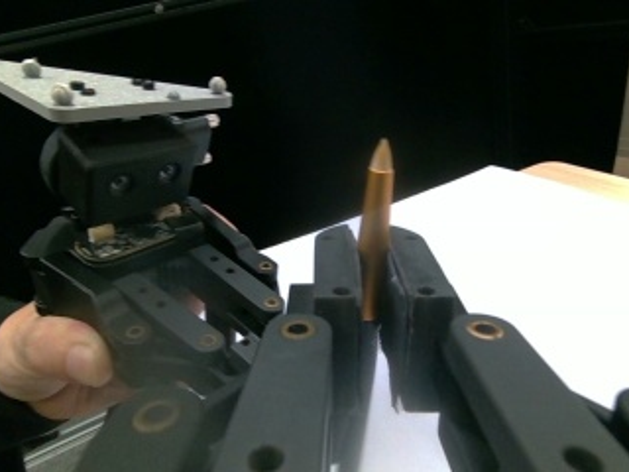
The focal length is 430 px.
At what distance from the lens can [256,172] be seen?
110.9 cm

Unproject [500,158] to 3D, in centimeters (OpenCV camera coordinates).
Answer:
(62.7, -26.2, 141.5)

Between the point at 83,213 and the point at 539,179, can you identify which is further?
the point at 539,179

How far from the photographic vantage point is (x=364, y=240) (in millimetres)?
96

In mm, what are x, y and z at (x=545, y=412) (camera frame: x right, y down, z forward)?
(29, 22, 51)

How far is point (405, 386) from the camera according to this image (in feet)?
0.265

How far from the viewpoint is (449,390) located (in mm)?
73

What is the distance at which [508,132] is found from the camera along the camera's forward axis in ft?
4.424

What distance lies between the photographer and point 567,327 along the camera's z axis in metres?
0.297

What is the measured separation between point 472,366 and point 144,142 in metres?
0.129

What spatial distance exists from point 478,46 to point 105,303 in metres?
1.398

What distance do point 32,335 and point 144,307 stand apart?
4.9cm

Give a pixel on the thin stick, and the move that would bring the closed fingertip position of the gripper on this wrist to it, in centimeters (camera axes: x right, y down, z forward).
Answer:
(376, 223), offset (0.1, -0.9, -1.9)

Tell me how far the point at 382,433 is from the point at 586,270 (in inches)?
8.81

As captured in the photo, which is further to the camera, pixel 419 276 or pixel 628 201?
pixel 628 201

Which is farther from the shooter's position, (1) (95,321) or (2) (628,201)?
(2) (628,201)

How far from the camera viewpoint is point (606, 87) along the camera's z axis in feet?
3.651

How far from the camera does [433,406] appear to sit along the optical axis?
82mm
